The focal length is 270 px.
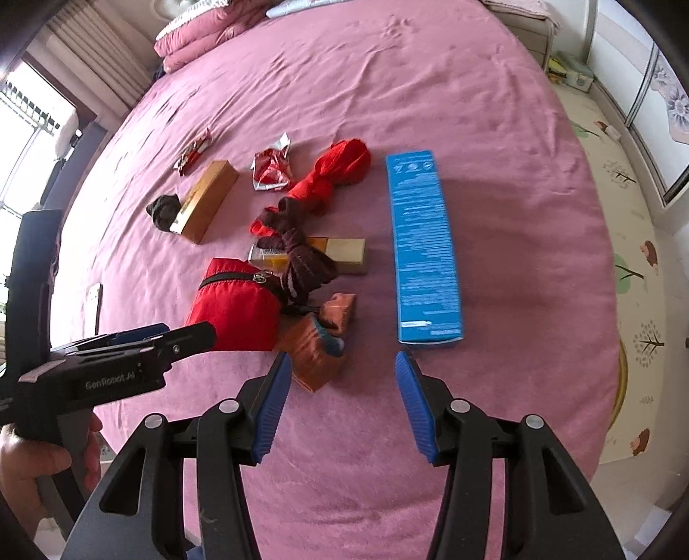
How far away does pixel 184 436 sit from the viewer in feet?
0.212

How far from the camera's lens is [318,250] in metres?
0.230

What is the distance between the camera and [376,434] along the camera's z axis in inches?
7.85

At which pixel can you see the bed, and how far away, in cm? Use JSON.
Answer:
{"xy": [431, 86], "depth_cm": 29.9}

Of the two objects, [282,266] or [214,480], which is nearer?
[214,480]

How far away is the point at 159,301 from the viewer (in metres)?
0.319

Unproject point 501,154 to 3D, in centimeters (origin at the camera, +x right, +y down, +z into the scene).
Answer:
(19.0, -16.1, 24.4)

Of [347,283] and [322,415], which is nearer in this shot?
[322,415]

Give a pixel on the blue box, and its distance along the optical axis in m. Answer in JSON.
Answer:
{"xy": [424, 250], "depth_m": 0.190}

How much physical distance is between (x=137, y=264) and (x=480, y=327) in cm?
51.7

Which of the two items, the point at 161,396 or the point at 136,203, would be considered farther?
the point at 136,203

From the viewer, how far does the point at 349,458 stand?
0.198m

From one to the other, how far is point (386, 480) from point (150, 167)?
752 millimetres

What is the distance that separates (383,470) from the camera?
187mm

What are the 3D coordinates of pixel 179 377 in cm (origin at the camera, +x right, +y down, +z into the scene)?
(-20.7, 11.1, 27.5)

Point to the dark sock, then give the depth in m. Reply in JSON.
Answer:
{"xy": [302, 259], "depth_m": 0.225}

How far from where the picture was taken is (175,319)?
30.0 centimetres

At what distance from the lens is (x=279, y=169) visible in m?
0.293

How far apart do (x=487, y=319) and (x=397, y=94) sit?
1.094 ft

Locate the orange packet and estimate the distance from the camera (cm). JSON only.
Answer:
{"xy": [319, 345], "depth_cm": 20.1}

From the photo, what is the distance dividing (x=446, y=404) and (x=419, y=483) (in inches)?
6.40
